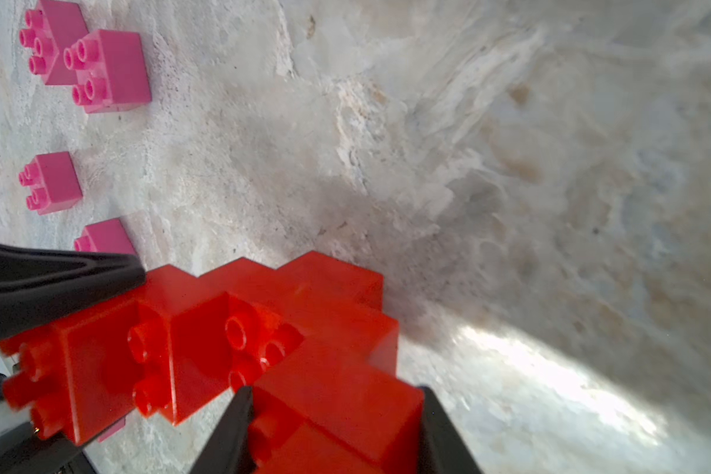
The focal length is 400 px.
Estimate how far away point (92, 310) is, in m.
0.107
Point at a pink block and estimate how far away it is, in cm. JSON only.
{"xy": [104, 60], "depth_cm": 17.8}
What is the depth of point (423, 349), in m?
0.126
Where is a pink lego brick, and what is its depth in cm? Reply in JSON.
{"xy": [49, 173], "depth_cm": 25.7}
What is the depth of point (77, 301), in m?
0.106
